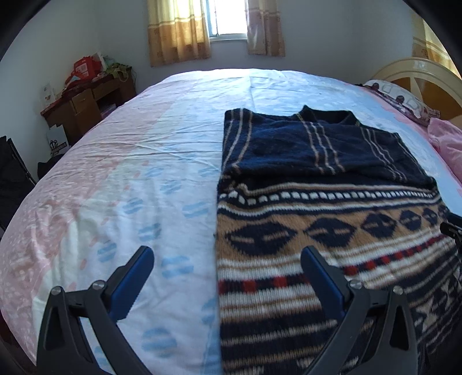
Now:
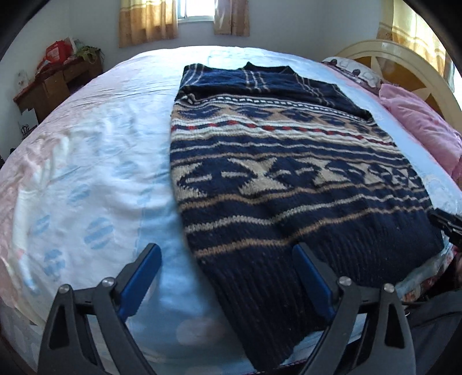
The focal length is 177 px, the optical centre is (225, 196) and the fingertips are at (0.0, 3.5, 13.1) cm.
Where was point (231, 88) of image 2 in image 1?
[297, 171]
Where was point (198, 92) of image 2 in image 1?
[252, 178]
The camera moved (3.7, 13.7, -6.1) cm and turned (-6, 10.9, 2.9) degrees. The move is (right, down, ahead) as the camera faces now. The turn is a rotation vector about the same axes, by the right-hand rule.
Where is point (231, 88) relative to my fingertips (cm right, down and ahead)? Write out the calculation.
Match in image 1: (297, 171)
Lens distortion: too large to triangulate
Estimated depth ~ 27.3 cm
Right of the camera ~ 1.0 cm
Down from the camera ~ -19.3 cm
Offset = (right, down, depth) - fingertips = (1.0, -19.3, 27.3) - (0.0, 3.5, 13.1) = (1.0, -22.8, 14.2) cm
Between the fingers? no
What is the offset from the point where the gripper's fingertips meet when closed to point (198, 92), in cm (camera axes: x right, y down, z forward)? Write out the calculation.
Match in image 1: (252, 178)
Lens distortion: too large to triangulate
Estimated depth ~ 26.0 cm
Right of the camera ~ -4.5 cm
Down from the camera ~ -17.7 cm
Offset = (right, down, depth) - fingertips = (-4.5, -17.7, 26.0) - (0.0, 3.5, 13.1) = (-4.5, -21.2, 12.9) cm
Between the fingers? no
